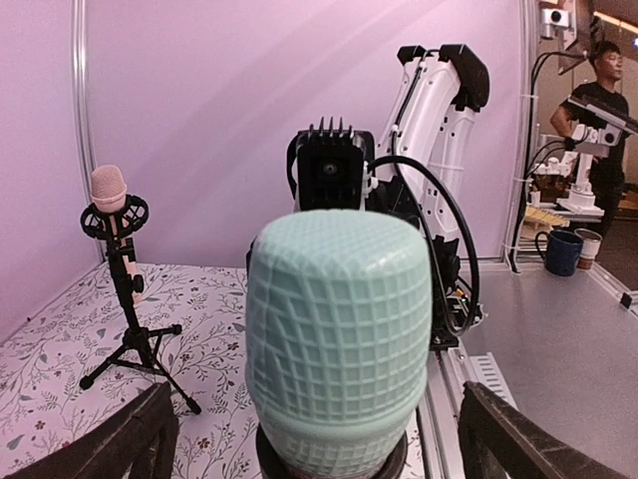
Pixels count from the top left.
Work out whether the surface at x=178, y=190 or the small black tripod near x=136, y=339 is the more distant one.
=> the surface at x=178, y=190
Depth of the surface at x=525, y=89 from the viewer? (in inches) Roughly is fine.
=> 22 in
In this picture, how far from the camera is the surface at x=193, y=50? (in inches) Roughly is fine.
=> 24 in
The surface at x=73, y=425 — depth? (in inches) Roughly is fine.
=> 12 in
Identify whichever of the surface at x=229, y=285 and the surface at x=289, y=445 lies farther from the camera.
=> the surface at x=229, y=285
